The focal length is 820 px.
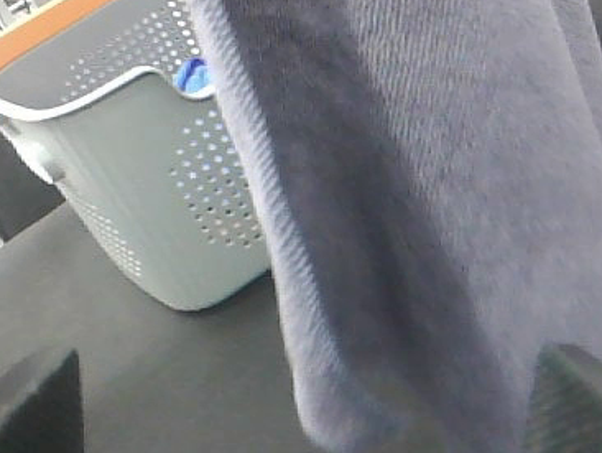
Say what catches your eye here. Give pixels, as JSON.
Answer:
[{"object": "blue cloth", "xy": [191, 76]}, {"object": "towel", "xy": [436, 121]}]

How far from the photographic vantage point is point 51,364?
0.107 metres

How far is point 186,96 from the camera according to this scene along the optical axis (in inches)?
20.25

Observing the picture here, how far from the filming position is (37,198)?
218.6 cm

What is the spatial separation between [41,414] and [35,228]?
781 mm

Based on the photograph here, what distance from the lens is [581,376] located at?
105 millimetres

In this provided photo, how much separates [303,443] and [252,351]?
0.096 m

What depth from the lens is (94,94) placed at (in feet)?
1.615

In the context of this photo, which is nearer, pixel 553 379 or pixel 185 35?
pixel 553 379

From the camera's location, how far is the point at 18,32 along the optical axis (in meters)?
0.690

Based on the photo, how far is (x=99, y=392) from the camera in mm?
594

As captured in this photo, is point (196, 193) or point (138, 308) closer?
point (196, 193)

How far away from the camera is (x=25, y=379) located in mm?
103

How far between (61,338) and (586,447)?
613 millimetres

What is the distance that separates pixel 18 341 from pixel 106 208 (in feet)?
0.660

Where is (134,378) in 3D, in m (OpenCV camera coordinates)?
(-0.118, 0.107, 0.590)

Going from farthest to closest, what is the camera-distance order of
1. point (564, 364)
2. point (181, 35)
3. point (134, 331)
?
point (181, 35) > point (134, 331) > point (564, 364)

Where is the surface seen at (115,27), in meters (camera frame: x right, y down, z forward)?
(-0.163, -0.175, 0.719)
